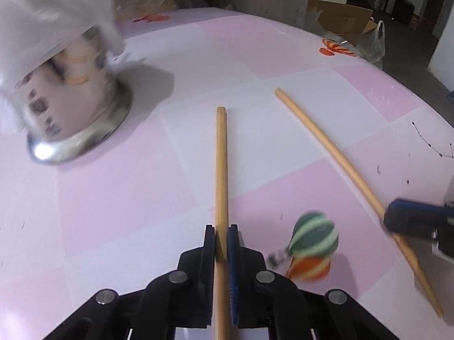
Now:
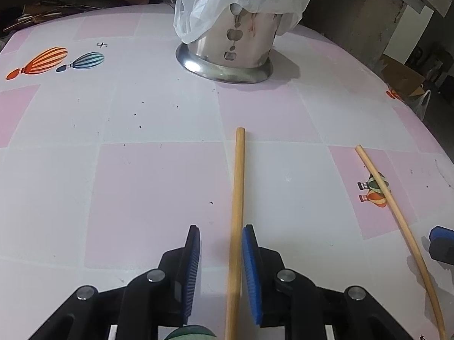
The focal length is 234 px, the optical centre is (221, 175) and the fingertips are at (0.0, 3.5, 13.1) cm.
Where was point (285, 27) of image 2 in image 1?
[109, 46]
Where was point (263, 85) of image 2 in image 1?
[117, 137]
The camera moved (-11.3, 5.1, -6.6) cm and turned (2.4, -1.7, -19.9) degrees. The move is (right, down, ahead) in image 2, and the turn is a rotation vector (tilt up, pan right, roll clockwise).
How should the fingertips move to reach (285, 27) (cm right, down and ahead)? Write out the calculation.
Match in image 1: (109, 46)
Lens distortion: too large to triangulate
Depth ≈ 21.5 cm
Right of the camera ≈ 7.1 cm
Down from the camera ≈ -16.4 cm
From the fingertips = (right, down, depth) - fingertips = (7.1, -16.4, 21.5) - (0.0, 3.5, 13.1) = (7.1, -19.9, 8.4) cm
Would the fingertips close on that exact spot? no
